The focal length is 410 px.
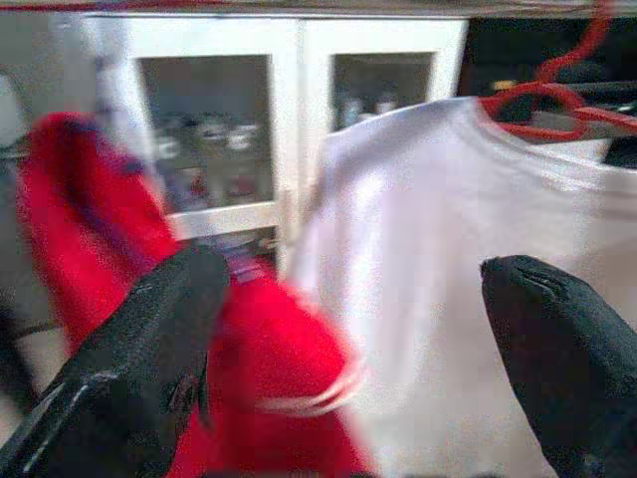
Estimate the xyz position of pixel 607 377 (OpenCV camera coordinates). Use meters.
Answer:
(0.044, 0.021, 0.062)

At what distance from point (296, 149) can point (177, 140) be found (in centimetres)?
25.6

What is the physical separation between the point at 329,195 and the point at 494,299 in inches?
11.64

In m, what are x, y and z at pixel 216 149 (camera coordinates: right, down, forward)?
(-0.222, -0.203, 0.892)

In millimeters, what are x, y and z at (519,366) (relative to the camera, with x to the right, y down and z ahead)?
(43, 26, 86)

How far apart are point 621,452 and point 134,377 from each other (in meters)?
0.075

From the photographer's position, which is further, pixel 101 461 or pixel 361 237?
pixel 361 237

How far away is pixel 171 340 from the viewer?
0.070 metres

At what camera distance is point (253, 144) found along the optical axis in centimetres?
90.2

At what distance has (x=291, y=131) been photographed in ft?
2.956

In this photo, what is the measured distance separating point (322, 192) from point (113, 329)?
32.5cm

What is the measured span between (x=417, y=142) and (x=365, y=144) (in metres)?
0.047

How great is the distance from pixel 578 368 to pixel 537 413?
1.8 cm

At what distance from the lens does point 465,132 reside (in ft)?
1.152

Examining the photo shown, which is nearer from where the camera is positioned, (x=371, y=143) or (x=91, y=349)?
(x=91, y=349)

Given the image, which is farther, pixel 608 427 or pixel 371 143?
pixel 371 143

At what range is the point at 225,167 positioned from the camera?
913 mm

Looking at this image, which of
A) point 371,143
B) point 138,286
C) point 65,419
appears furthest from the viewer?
point 371,143

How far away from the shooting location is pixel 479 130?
0.345 meters

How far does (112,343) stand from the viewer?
6.3cm

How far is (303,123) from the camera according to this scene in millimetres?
898

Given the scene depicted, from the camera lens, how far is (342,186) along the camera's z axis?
38.3 cm

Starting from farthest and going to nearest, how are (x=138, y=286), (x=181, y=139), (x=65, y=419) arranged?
(x=181, y=139), (x=138, y=286), (x=65, y=419)
